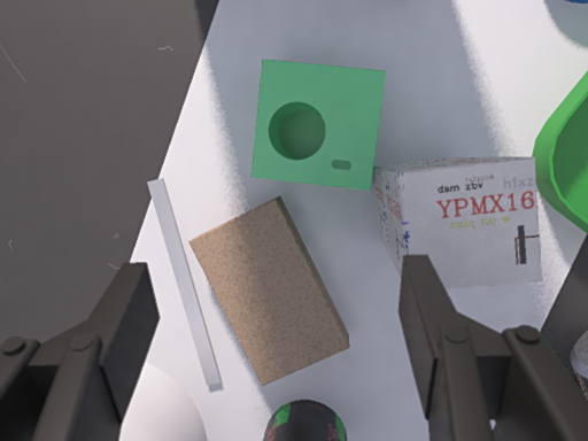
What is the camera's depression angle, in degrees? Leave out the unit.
81

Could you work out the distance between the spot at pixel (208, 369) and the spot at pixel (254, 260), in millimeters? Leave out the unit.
87

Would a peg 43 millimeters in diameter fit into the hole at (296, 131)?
no

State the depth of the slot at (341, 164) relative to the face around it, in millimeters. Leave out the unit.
5

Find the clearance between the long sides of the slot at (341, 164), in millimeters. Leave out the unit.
5

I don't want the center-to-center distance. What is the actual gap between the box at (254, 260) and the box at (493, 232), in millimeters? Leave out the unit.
44

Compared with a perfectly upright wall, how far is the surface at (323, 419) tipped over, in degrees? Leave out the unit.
0

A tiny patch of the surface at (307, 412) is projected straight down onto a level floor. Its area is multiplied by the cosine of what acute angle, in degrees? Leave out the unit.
90

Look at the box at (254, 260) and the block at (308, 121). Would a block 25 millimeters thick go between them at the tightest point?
no

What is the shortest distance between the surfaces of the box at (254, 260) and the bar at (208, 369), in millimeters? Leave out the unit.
12

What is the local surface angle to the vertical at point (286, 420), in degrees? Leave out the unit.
0

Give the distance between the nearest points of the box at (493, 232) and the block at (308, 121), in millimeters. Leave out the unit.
4

